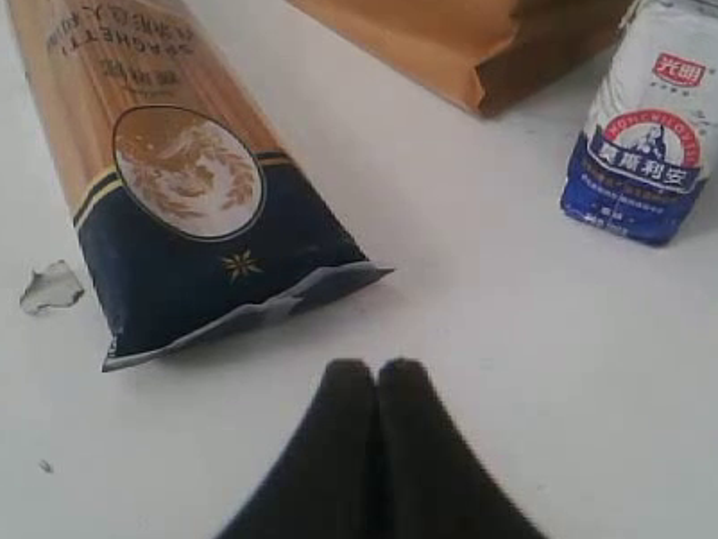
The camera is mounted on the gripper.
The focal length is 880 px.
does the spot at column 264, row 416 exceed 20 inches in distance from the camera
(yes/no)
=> No
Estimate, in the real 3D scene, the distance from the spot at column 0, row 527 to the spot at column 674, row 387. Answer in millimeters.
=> Around 220 millimeters
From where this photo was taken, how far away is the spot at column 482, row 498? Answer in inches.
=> Around 3.3 inches
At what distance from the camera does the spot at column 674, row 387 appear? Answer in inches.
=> Around 12.4 inches
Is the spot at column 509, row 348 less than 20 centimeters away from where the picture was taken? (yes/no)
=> No
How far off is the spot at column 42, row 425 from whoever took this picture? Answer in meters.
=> Around 0.273 meters
